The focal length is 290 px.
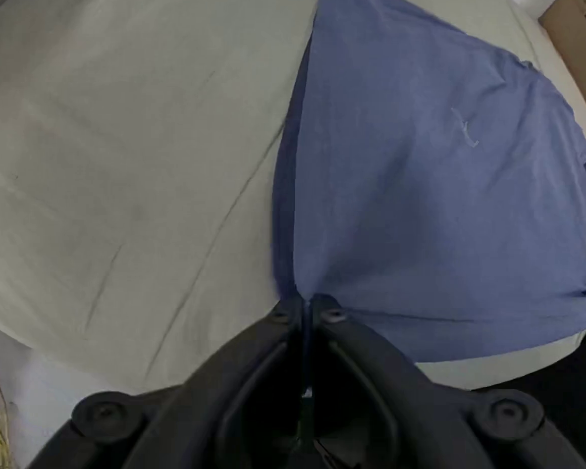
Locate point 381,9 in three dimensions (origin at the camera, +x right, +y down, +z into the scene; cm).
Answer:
(12.8, -31.8, 31.1)

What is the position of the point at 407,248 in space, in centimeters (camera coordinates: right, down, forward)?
(9.8, 1.4, 23.4)

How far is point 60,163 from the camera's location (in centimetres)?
18.1

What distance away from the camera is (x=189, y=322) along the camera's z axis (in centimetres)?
18.3

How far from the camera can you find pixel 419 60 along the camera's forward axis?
0.965ft

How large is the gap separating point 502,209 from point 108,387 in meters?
0.407

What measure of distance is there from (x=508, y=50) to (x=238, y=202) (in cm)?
65.2

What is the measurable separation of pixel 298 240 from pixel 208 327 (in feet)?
0.296

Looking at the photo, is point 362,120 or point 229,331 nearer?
point 229,331

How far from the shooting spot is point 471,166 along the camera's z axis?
28.1cm

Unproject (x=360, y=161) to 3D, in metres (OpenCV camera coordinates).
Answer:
(0.060, -0.064, 0.245)

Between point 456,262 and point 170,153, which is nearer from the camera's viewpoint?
point 170,153

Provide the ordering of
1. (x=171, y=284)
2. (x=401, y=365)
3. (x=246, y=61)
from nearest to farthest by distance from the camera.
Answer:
1. (x=401, y=365)
2. (x=171, y=284)
3. (x=246, y=61)

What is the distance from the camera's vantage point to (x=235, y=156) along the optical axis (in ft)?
0.714

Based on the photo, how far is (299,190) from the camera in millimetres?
222

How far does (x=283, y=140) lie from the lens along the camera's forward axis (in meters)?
0.230

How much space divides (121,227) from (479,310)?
1.011ft

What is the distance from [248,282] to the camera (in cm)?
19.9

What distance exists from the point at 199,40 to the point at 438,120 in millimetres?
281

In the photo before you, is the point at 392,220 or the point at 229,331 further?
the point at 392,220

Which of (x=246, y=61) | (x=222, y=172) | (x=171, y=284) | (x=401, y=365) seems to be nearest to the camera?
(x=401, y=365)

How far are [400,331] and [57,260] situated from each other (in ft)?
0.863

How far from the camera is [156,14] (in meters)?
0.234
